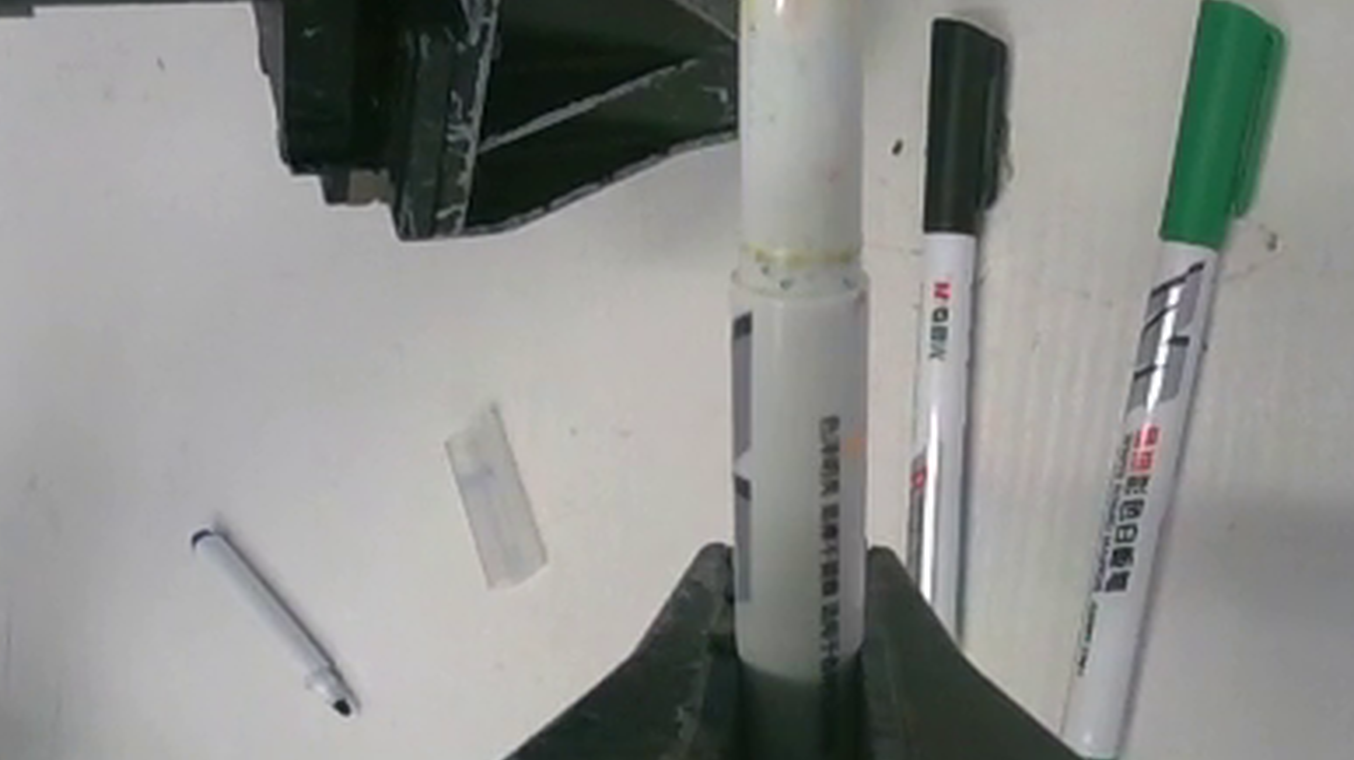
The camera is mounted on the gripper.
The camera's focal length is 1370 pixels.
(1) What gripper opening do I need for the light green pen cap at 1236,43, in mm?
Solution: Probably around 15 mm.
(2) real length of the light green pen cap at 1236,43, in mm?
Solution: 39 mm end to end.
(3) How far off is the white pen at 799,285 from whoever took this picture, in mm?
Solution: Approximately 95 mm.
